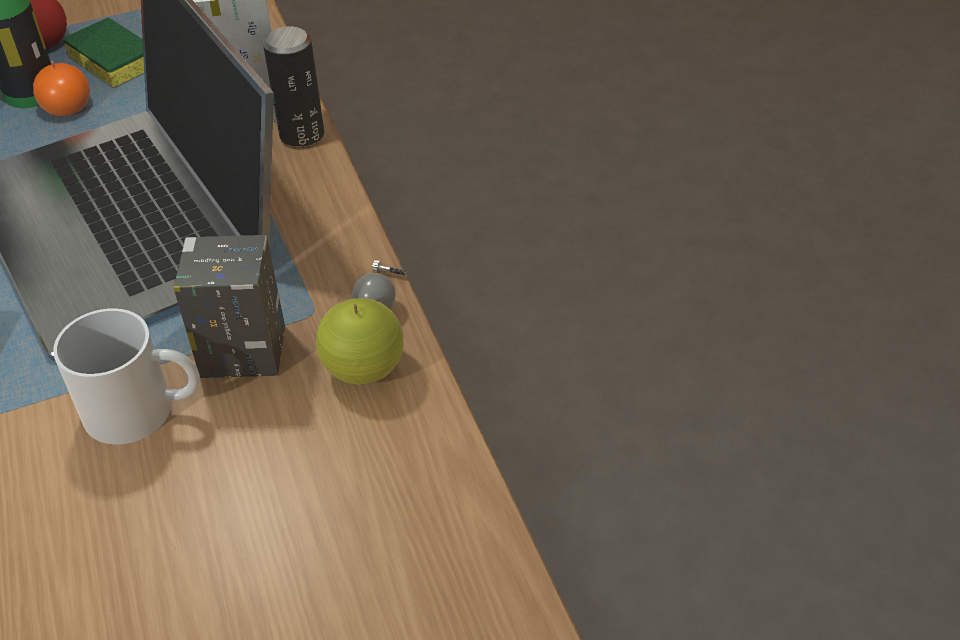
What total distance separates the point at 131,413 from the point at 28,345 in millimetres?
184

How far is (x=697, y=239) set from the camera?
8.217ft

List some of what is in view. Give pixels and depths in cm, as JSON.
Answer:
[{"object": "bolt", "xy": [380, 267], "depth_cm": 116.5}, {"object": "mug", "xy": [125, 389], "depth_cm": 97.7}]

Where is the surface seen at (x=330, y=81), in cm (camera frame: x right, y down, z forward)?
(-39.2, -62.5, 296.4)

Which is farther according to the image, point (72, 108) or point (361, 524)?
point (72, 108)

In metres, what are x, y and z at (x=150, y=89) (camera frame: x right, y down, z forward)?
(-0.386, -0.270, 1.325)

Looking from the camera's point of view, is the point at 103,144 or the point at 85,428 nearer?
the point at 85,428

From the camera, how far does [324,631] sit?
88.7 centimetres

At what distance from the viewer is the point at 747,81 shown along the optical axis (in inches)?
115.30

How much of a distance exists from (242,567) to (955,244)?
2016 mm

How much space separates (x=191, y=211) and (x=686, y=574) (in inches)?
43.31

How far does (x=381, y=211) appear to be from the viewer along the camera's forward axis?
259.2 centimetres

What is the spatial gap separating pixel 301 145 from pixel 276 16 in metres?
0.306

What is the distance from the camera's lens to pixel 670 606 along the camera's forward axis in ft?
6.139

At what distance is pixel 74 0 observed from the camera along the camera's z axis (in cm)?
157.1

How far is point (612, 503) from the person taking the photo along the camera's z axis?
2.017m

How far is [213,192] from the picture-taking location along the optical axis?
1.226 m

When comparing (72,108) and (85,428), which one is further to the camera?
(72,108)
